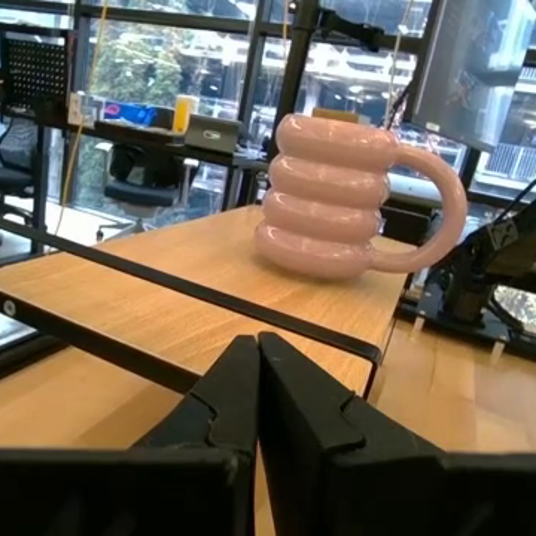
Measured from the fingertips, the mug is 22 cm away.
